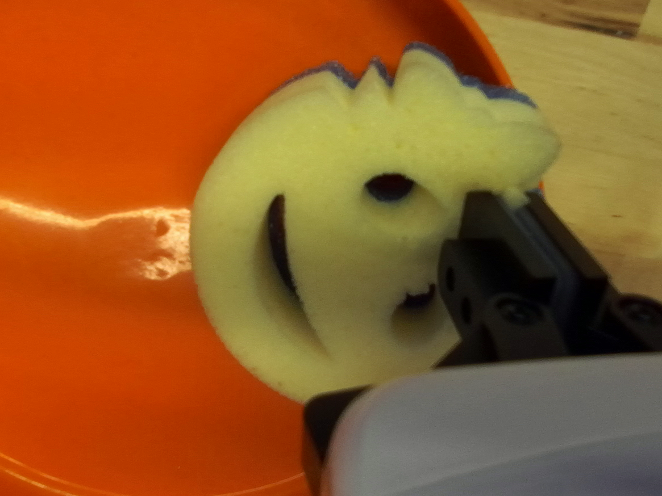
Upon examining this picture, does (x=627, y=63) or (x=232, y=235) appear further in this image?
(x=627, y=63)

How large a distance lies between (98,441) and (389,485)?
0.20 meters

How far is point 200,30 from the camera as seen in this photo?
0.590ft

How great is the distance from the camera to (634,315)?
11.8 centimetres

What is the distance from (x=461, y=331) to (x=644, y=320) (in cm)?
3.7

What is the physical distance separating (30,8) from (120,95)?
36mm

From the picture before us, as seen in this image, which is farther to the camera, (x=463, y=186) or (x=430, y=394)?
(x=463, y=186)

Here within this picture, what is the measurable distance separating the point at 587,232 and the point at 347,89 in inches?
4.64

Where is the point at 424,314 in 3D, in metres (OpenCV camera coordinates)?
(0.026, 0.019, 0.179)

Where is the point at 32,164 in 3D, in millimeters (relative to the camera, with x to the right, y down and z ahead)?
(-99, -28, 189)

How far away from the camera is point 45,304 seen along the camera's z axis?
209mm

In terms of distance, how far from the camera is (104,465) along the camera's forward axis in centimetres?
23.9

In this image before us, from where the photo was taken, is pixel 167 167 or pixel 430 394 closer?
pixel 430 394

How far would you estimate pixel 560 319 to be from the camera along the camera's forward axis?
12.5 cm

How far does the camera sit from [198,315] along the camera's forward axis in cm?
21.8

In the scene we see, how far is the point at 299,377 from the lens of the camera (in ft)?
0.60

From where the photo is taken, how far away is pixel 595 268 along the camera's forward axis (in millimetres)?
124

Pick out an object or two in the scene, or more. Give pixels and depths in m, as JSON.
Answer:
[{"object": "red plate", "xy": [8, 331], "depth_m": 0.211}, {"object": "sponge", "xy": [327, 160], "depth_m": 0.153}]
